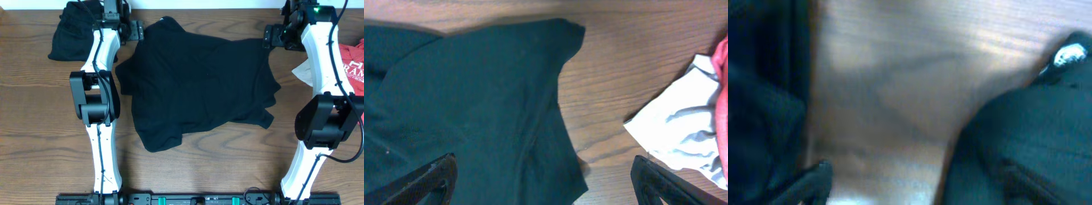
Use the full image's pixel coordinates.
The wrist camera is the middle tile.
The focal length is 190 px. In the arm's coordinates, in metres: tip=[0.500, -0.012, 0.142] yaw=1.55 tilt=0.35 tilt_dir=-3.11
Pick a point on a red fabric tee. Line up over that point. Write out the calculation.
Red fabric tee: at (722, 57)
Where the gripper would land: (547, 119)
Error right in the image ≈ 0.199 m
Error up in the image ≈ 0.077 m
Image right, in the arm's axes = (cos(yaw), sin(yaw)) = (cos(1.55), sin(1.55)) = (0.021, 1.000)
Image up, in the arm's axes = (-sin(yaw), cos(yaw)) = (-1.000, 0.021)
Move = error right * image right + error up * image up = 0.199 * (0.021, 1.000) + 0.077 * (-1.000, 0.021) = (-0.073, 0.201) m
New position = tip + move = (0.500, -0.012) + (-0.073, 0.201) = (0.427, 0.189) m
Distance to move = sqrt((-0.073)^2 + 0.201^2) = 0.214 m
Lined up already (within 0.02 m)? 0.214 >= 0.02, so no
